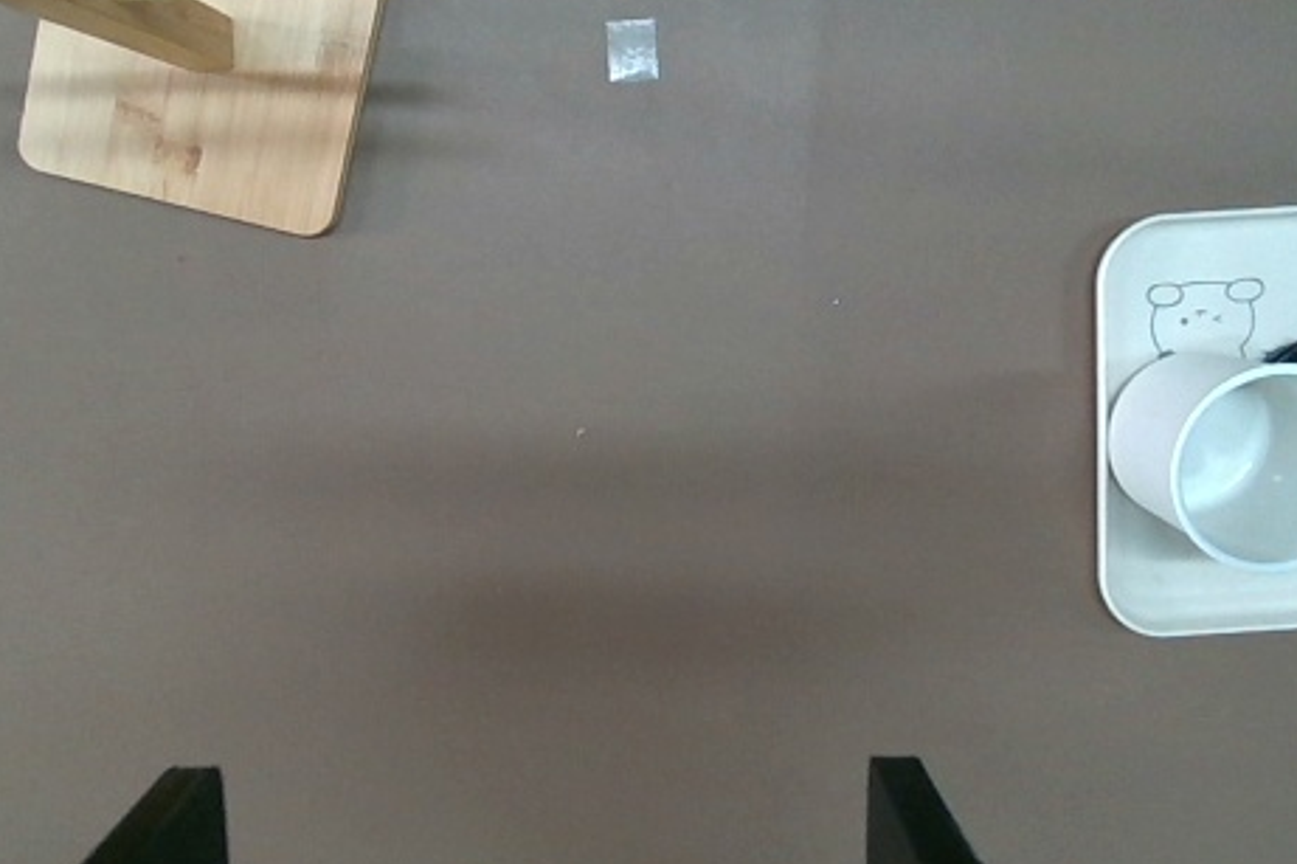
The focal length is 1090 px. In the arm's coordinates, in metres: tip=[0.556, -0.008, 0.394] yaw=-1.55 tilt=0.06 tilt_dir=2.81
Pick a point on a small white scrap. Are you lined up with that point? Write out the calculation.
Small white scrap: pixel (628, 37)
Where the gripper would land: (619, 383)
Offset right in the picture ≈ 0.008 m
Offset up in the picture ≈ 0.172 m
Picture right, in the arm's axes = (cos(yaw), sin(yaw)) = (cos(-1.55), sin(-1.55)) = (0.021, -1.000)
Picture up, in the arm's axes = (-sin(yaw), cos(yaw)) = (1.000, 0.021)
Move = offset right × picture right + offset up × picture up = 0.008 × (0.021, -1.000) + 0.172 × (1.000, 0.021) = (0.172, -0.004) m
Target = tip + move = (0.556, -0.008) + (0.172, -0.004) = (0.728, -0.012) m
Length of the move = √(0.172² + (-0.004)²) = 0.172 m
Lined up (within 0.02 m)? 0.172 ≥ 0.02, so no
